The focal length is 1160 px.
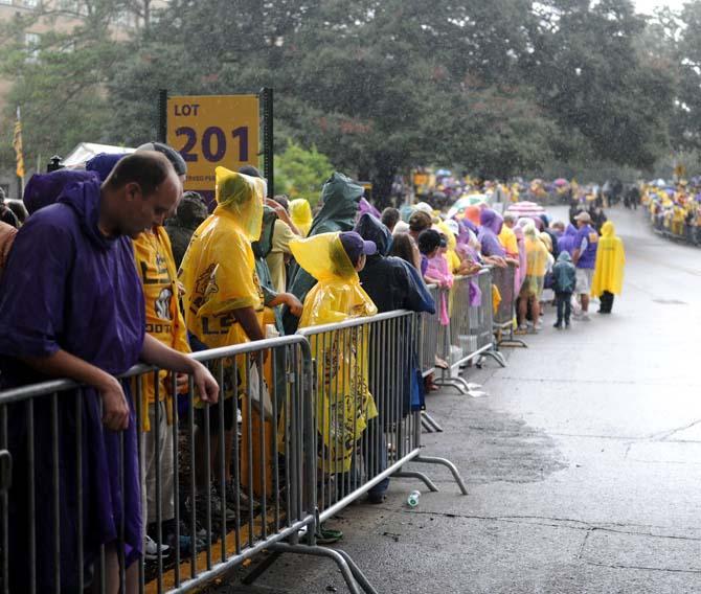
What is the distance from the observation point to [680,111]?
61.9 metres

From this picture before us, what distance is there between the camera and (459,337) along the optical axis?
38.5 feet

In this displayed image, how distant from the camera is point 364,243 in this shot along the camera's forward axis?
677cm

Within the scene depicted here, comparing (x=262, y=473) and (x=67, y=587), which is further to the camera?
(x=262, y=473)

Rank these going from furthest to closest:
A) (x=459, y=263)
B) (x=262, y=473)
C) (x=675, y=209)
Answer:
(x=675, y=209) → (x=459, y=263) → (x=262, y=473)

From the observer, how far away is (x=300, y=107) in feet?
121

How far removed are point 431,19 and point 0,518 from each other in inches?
1474

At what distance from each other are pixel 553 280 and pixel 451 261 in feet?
19.3

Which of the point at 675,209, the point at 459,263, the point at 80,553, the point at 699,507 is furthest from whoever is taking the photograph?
the point at 675,209

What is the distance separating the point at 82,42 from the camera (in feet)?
155

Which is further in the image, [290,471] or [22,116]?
[22,116]

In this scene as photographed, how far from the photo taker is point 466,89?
38.5 m

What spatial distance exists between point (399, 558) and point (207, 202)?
14.4ft

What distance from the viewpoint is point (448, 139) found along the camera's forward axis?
3631 centimetres

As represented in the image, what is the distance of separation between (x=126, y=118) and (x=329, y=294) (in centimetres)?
3302

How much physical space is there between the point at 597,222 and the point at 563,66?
6069 millimetres

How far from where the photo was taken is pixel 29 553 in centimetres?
339

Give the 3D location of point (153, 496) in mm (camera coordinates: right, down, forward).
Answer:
(-819, 827, 4809)

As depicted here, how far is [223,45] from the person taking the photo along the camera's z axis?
3912 cm

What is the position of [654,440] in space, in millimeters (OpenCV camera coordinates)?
(2339, 1107, 8914)

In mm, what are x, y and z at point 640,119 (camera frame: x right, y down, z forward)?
(11059, -6755, 44125)

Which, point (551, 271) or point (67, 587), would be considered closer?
point (67, 587)

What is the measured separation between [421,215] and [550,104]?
3417cm
